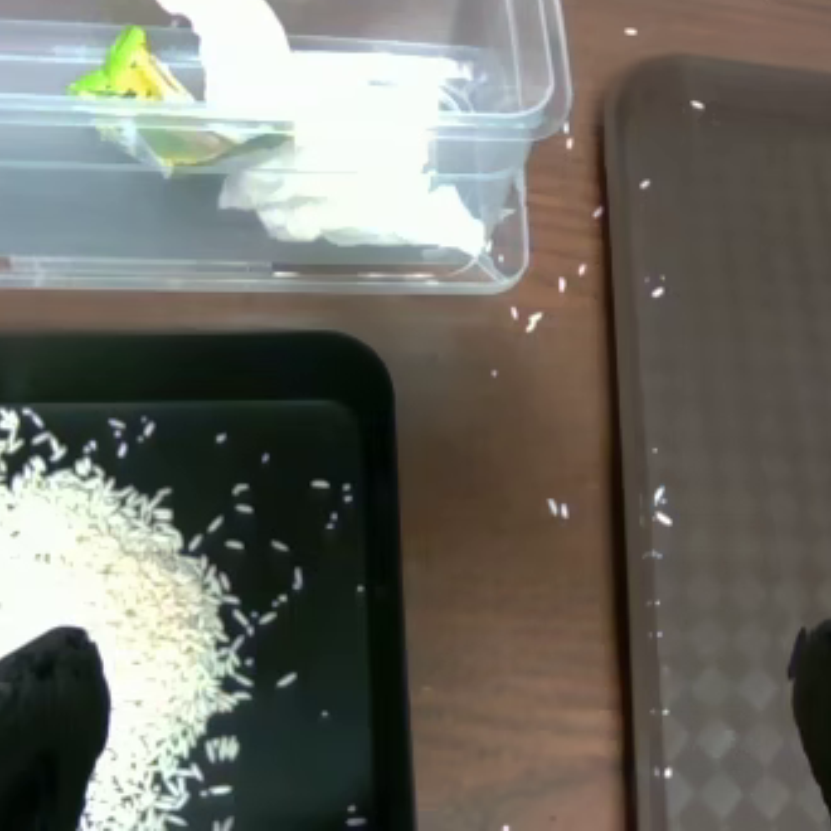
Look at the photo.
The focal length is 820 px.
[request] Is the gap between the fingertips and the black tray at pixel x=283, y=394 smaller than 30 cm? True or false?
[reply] true
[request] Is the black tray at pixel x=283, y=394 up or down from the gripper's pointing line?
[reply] down
